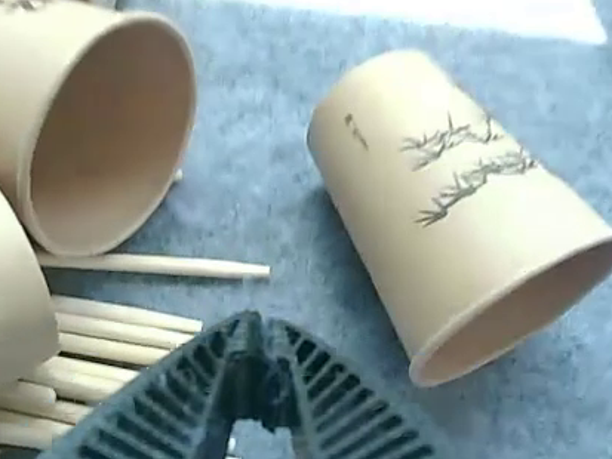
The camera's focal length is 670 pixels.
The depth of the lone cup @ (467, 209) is 179 mm.
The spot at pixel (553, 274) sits 212 mm from the camera.
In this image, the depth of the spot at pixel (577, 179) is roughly 268 mm.
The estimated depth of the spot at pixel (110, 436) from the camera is 93 mm.
